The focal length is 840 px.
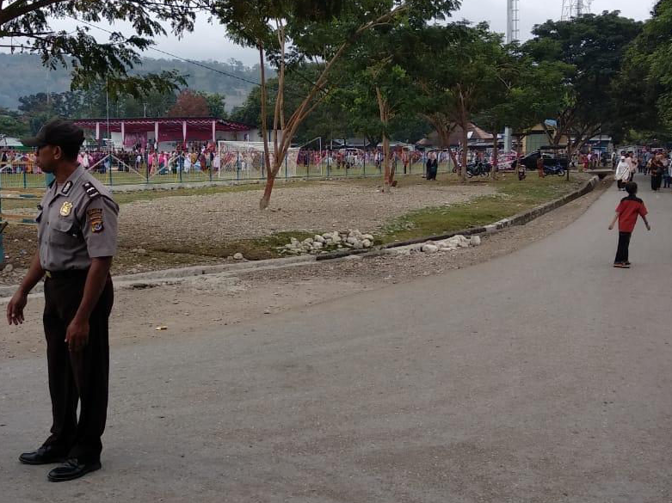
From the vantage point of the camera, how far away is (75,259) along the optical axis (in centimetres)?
388

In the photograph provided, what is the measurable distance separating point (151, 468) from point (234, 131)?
61.2 metres

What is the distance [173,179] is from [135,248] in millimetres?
21521

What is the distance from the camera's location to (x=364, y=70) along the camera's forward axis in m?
22.0

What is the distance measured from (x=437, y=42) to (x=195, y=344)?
44.9 ft

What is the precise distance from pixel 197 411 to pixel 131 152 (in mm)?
35808

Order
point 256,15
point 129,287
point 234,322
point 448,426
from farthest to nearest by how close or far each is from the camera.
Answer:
point 256,15 > point 129,287 > point 234,322 > point 448,426

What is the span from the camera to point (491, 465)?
434 centimetres

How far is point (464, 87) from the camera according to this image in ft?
120

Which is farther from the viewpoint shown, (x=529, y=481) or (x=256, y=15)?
(x=256, y=15)

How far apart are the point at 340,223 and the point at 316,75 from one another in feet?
19.7

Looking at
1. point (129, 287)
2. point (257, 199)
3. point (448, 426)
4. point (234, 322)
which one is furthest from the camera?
point (257, 199)

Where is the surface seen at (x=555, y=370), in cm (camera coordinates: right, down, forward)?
(162, 88, 633)

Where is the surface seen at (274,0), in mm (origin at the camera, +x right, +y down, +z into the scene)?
(-902, -3680, 12379)

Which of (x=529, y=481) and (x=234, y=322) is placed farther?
(x=234, y=322)

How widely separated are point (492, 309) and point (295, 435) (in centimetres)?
449

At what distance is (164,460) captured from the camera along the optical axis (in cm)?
427

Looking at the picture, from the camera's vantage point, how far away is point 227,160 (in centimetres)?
3799

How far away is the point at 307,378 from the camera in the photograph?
236 inches

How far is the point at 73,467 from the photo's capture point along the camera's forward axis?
13.1ft

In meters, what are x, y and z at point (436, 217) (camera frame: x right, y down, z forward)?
(2.34, -0.78, 19.91)

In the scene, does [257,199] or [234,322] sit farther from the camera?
[257,199]

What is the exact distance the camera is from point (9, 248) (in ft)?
39.0
